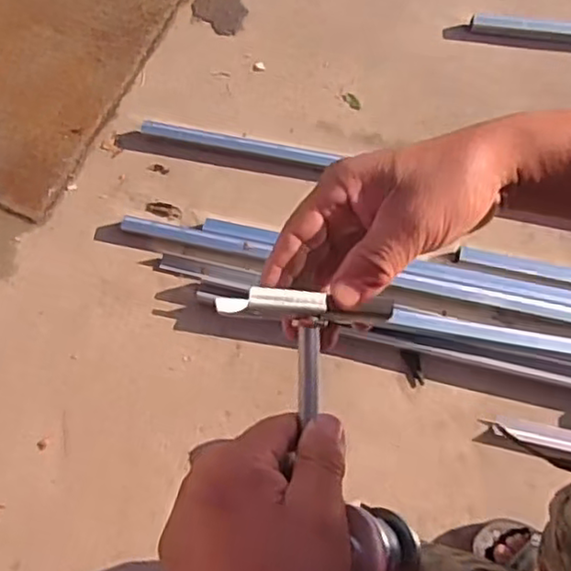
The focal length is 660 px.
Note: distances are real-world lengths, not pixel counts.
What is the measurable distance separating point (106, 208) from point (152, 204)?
9.8cm

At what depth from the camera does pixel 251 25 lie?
1496 millimetres

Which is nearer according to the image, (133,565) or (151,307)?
(133,565)

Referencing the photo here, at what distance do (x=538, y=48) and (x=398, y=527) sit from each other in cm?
145.4

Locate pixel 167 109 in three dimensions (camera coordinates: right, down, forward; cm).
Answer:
(-26.0, -38.6, 137.9)

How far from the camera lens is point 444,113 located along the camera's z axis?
1.458 metres

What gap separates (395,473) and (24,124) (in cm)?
102.8

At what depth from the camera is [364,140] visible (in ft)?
4.624

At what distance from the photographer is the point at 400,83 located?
1.482 meters

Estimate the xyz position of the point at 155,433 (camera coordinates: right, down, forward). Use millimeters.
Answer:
(-241, 263, 1206)

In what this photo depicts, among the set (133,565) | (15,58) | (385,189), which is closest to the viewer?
(385,189)

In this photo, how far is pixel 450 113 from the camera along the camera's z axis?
4.794ft

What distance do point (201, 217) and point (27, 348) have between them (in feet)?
1.390

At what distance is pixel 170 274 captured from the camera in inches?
50.53

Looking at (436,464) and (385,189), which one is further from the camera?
(436,464)

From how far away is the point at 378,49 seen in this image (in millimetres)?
1506

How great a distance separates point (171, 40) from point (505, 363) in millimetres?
986

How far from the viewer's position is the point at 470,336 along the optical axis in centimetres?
125.6

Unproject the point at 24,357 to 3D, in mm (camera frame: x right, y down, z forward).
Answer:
(-495, 133, 1207)

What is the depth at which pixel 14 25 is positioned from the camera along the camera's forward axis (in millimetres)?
1424

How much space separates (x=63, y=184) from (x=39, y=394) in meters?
0.436

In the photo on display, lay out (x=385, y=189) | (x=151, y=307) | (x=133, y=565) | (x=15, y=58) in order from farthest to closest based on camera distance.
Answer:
1. (x=15, y=58)
2. (x=151, y=307)
3. (x=133, y=565)
4. (x=385, y=189)

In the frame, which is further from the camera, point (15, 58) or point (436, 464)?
point (15, 58)
